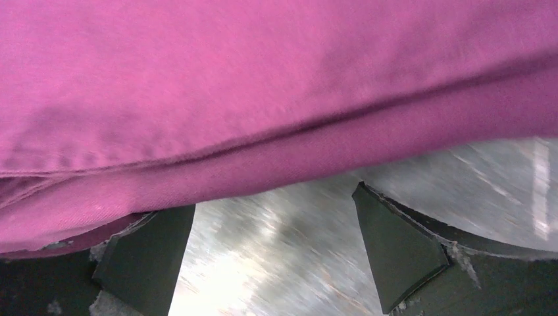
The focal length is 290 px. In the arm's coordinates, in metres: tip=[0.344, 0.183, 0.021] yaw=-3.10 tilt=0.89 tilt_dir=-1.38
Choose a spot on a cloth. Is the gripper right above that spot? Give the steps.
Cloth: at (189, 101)
Going straight down, the gripper lands at: (274, 190)
Error right in the image ~ -0.043 m
Error up in the image ~ 0.047 m
Image right, in the arm's axes = (cos(yaw), sin(yaw)) = (cos(-3.10), sin(-3.10)) = (-0.999, -0.042)
Image up, in the arm's axes = (-sin(yaw), cos(yaw)) = (0.042, -0.999)
Move = error right * image right + error up * image up = -0.043 * (-0.999, -0.042) + 0.047 * (0.042, -0.999) = (0.045, -0.045) m
Goal = tip + move = (0.344, 0.183) + (0.045, -0.045) = (0.389, 0.138) m
Distance to move = sqrt(0.045**2 + (-0.045)**2) = 0.064 m
Lined up (within 0.02 m)? 0.064 >= 0.02, so no
